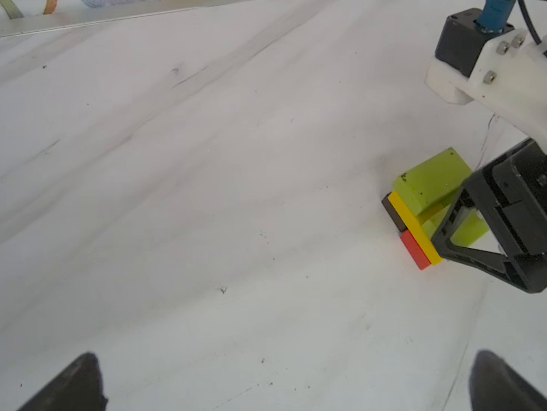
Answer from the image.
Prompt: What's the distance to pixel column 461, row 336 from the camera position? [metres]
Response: 0.291 m

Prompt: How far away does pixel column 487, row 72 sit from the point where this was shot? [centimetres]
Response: 20.7 cm

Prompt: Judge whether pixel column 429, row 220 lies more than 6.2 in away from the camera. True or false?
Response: true

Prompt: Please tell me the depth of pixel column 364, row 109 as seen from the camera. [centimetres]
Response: 36.6 cm

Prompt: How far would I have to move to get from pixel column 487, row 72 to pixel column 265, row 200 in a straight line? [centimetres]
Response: 18.3 cm

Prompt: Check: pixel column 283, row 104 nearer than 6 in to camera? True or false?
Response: false

